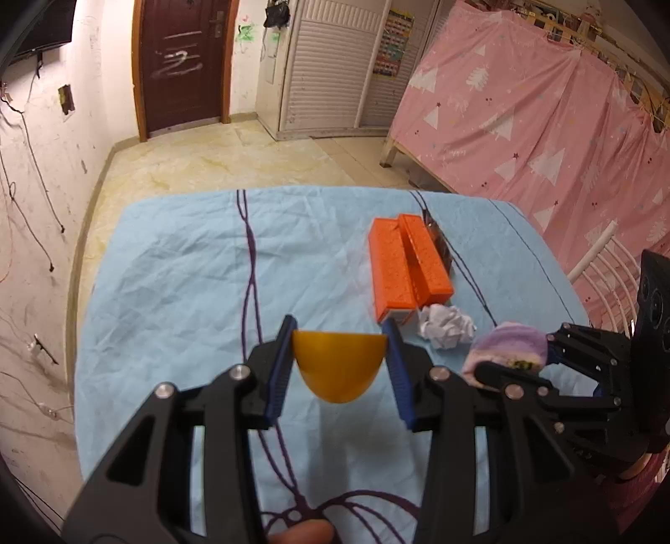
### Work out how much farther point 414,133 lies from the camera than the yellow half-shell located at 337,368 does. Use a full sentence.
The distance from the camera to point 414,133 exceeds that to the yellow half-shell located at 337,368 by 58.0in.

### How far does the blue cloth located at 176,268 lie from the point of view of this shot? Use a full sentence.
The distance between the lens and the blue cloth located at 176,268 is 6.8in.

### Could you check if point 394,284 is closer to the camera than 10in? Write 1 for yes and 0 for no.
1

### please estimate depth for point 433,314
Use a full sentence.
Measured from the camera, point 433,314 is 6.9in away.

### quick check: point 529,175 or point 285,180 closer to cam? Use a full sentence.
Of point 529,175 and point 285,180, the lower depth value goes to point 529,175.

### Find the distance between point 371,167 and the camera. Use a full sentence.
Relative to the camera, point 371,167 sits at a depth of 74.4in.

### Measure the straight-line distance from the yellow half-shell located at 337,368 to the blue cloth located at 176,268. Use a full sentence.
The vector from the yellow half-shell located at 337,368 to the blue cloth located at 176,268 has a length of 6.1in.

